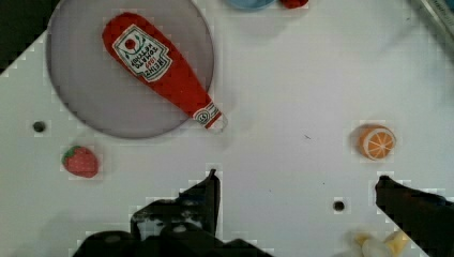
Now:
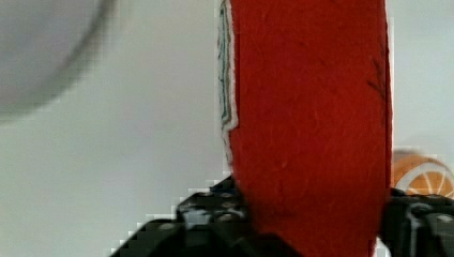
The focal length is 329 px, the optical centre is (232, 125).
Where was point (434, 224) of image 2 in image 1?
on the gripper
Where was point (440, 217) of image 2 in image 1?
on the gripper
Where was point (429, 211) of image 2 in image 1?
on the gripper
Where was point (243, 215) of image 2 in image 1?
on the gripper
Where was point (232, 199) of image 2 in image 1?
on the gripper
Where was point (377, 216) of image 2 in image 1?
on the gripper
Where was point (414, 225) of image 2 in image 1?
on the gripper
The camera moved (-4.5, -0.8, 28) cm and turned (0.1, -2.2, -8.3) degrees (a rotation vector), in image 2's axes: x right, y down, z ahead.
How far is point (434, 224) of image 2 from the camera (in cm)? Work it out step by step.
In image 1: it moves with the camera, so can't triangulate
Depth by eye ≈ 10.8 cm
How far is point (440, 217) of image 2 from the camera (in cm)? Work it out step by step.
In image 1: it moves with the camera, so can't triangulate
Depth by eye ≈ 11.1 cm
